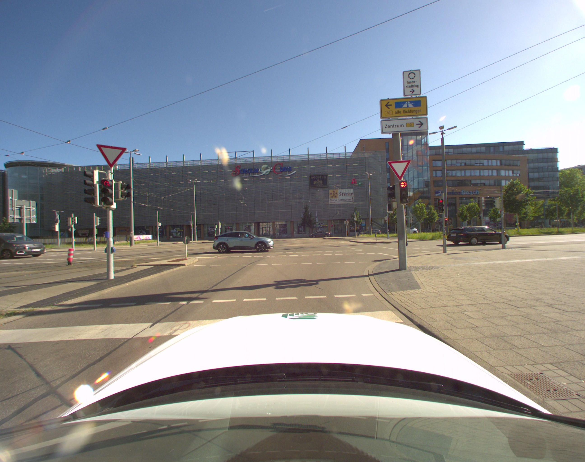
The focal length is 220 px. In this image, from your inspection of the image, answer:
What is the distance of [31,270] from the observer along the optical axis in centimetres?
949

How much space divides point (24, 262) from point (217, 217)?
51.7 meters

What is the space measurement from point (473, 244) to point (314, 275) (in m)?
16.2

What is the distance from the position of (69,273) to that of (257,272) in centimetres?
747

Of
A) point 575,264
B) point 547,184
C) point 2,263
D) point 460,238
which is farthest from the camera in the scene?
point 547,184

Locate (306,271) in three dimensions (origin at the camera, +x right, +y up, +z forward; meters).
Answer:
(0.36, -1.55, 8.11)

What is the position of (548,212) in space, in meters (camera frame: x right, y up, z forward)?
(72.69, 4.80, 63.14)

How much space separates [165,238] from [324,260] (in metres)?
67.8

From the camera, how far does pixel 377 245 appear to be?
1883 centimetres

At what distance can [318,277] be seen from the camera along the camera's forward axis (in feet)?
23.7

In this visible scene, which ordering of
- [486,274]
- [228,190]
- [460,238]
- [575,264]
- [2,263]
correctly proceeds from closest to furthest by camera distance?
1. [486,274]
2. [575,264]
3. [2,263]
4. [460,238]
5. [228,190]

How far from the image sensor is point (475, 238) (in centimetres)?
1710

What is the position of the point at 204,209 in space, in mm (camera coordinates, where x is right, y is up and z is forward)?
(-27221, 5908, 64766)

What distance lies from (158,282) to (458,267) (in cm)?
986

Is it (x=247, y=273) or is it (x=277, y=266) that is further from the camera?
(x=277, y=266)

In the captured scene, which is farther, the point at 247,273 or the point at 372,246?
the point at 372,246

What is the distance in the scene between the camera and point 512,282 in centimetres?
537

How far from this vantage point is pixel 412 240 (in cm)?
2396

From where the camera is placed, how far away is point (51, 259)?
14072 mm

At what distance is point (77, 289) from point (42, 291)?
0.73 metres

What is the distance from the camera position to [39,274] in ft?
27.0

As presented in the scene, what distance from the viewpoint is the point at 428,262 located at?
360 inches

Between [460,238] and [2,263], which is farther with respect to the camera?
[460,238]
